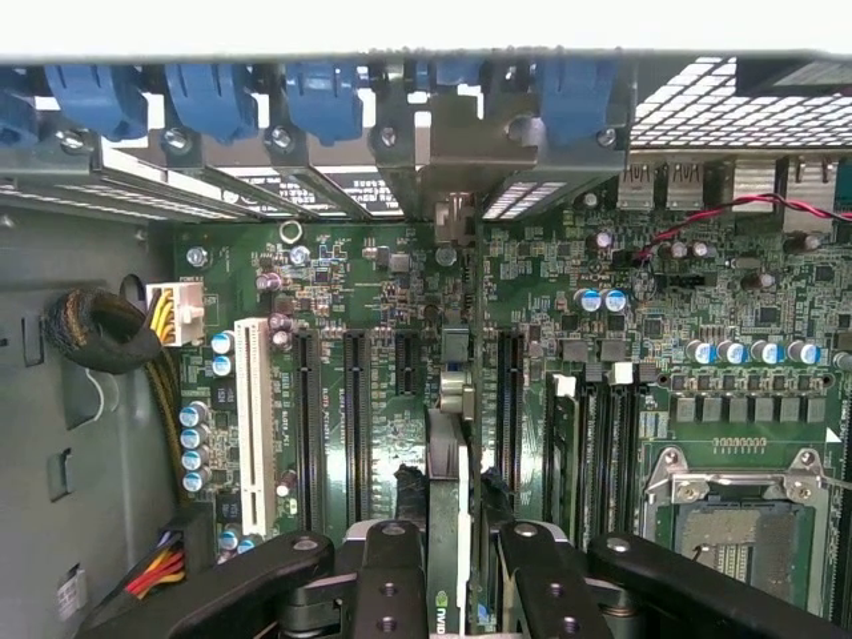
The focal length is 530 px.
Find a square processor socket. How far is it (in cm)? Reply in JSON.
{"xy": [739, 521], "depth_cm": 21.5}
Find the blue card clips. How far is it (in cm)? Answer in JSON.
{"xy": [321, 100], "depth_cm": 8.7}
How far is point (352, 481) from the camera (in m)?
0.218
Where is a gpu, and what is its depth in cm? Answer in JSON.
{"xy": [446, 481], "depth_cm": 13.4}
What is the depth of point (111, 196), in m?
0.132
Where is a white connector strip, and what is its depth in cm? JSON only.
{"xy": [249, 420], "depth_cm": 20.6}
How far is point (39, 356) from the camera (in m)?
0.150
